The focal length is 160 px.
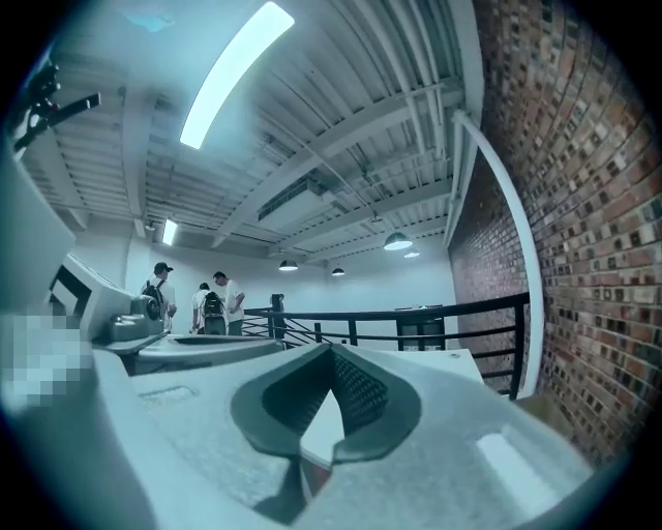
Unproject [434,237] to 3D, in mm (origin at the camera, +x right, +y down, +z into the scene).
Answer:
(3914, -1114, 5406)

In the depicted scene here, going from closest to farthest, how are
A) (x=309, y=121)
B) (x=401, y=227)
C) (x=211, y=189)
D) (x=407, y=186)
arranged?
1. (x=309, y=121)
2. (x=211, y=189)
3. (x=407, y=186)
4. (x=401, y=227)

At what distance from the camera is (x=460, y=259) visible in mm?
3302

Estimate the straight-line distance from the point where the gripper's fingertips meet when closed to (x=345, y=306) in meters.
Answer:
7.177

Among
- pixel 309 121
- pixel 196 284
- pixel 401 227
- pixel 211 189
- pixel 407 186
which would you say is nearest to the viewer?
pixel 309 121

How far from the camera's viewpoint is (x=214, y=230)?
11.331ft

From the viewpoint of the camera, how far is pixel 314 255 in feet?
20.835

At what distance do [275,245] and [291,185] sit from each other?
113.97 inches

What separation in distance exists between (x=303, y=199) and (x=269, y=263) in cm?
349.8

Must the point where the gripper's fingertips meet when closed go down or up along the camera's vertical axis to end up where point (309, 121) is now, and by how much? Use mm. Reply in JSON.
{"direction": "up", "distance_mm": 1663}

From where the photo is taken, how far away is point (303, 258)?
639.6 cm

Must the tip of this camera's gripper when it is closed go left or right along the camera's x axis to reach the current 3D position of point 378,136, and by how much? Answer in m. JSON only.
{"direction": "right", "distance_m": 0.562}

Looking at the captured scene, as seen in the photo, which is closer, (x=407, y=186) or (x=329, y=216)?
(x=407, y=186)

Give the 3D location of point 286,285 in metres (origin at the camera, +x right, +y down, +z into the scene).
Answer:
(-1.732, 0.686, 5.569)

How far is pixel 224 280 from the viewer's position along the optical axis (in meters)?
2.453

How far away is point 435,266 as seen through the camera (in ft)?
17.677

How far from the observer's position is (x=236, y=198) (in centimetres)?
247.6

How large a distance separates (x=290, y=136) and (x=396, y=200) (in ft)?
7.344

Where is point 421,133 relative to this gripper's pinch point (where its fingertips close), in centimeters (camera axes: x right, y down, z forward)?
(87.0, -136.2, 103.8)

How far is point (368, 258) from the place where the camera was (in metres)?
6.774

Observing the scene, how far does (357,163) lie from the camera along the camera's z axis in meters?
2.039

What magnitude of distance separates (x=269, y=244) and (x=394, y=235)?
401.2 cm

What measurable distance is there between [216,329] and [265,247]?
3.678 meters

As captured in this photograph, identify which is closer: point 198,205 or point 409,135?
point 409,135

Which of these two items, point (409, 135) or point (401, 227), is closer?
point (409, 135)

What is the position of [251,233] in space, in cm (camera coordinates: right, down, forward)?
(-224.9, -90.9, 400.0)

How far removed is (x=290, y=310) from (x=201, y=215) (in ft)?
13.369
